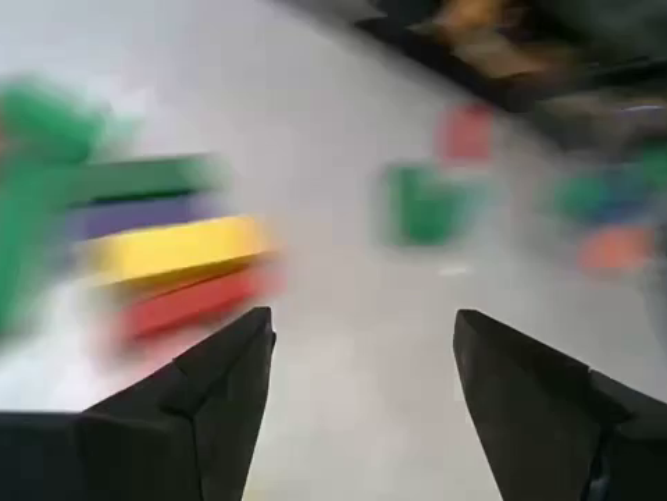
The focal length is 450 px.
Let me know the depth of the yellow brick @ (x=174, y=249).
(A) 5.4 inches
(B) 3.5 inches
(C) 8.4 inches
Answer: C
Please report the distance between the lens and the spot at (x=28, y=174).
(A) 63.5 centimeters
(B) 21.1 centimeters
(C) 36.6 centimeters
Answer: B
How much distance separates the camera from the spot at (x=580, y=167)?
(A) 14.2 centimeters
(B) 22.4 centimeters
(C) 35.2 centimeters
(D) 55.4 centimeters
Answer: D
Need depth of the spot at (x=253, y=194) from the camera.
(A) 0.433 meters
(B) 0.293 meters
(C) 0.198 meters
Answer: B
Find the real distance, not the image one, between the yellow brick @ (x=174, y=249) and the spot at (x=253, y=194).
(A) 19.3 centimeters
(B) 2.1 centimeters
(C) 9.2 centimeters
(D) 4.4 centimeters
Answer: C
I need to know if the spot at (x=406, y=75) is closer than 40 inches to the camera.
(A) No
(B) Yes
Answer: B
